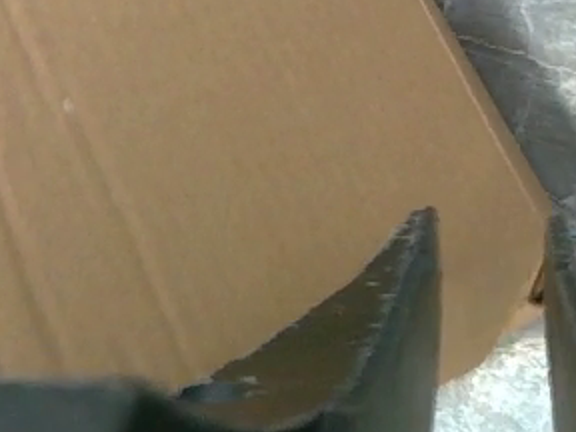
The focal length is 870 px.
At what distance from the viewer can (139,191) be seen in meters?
0.174

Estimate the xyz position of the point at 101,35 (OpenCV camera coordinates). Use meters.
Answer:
(-0.036, -0.037, 0.184)

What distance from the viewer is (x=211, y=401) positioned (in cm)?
7.8

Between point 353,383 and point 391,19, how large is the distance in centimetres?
13.4

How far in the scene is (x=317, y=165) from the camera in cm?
18.2

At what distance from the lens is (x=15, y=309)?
163 millimetres

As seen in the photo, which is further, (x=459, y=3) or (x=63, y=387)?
(x=459, y=3)

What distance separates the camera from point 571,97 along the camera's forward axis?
0.675 feet

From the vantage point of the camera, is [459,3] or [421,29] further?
[459,3]

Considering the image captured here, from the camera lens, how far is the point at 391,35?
196 mm

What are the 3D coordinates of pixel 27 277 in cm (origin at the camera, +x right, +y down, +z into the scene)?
(-4.3, 1.0, 16.5)

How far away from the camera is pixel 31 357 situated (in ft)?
0.527

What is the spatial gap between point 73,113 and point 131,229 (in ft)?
0.086

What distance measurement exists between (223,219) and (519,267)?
0.064 metres

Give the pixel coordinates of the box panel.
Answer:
(19, 9)

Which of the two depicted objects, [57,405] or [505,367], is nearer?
[57,405]

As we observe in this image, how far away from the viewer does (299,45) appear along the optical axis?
0.191 m

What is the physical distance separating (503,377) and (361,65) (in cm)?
9.2
